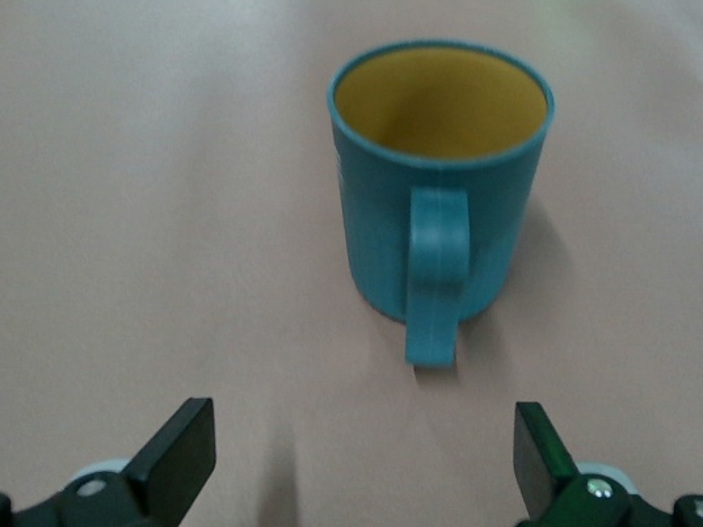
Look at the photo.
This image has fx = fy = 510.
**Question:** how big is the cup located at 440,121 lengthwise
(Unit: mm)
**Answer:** 118 mm

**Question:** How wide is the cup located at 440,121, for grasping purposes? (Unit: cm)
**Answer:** 7.2 cm

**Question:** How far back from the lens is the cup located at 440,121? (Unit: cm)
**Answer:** 23.0 cm

